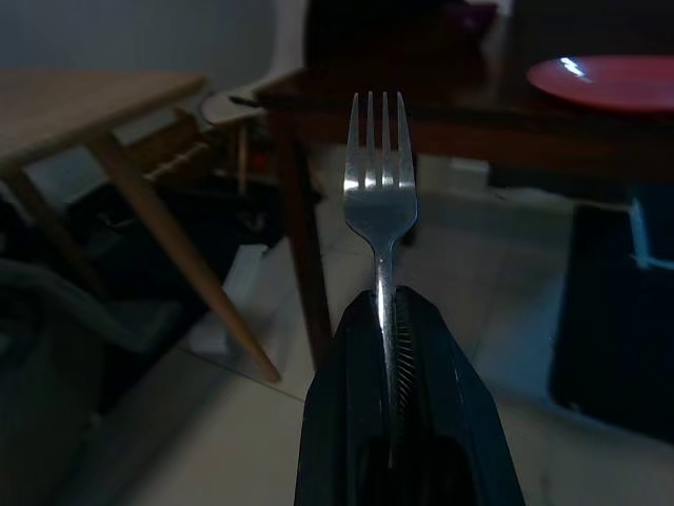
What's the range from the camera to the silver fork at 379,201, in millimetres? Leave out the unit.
122
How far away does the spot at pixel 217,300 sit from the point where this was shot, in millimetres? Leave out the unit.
848
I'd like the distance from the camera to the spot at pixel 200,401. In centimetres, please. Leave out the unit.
101.1
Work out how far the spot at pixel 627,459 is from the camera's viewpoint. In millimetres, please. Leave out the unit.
805
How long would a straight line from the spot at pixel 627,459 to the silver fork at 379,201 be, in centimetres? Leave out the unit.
96.1
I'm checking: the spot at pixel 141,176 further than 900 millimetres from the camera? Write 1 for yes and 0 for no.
0
